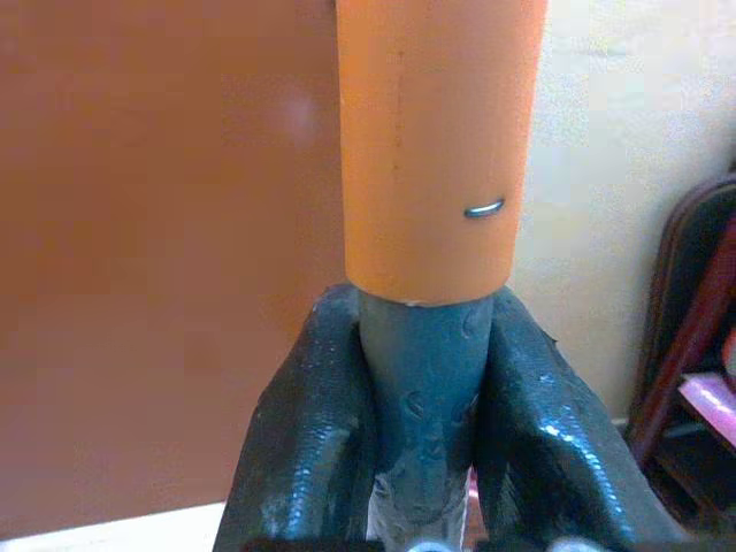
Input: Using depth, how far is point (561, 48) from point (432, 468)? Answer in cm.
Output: 68.0 centimetres
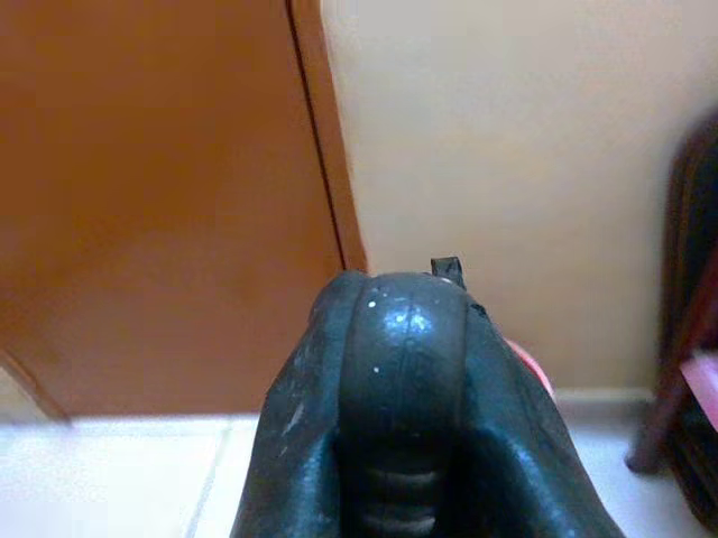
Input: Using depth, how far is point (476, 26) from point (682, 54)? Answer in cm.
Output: 23.3 centimetres
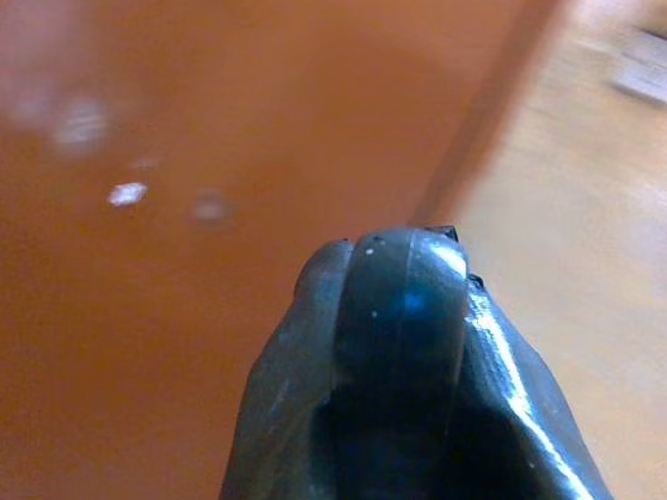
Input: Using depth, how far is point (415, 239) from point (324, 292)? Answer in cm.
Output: 1.7 centimetres
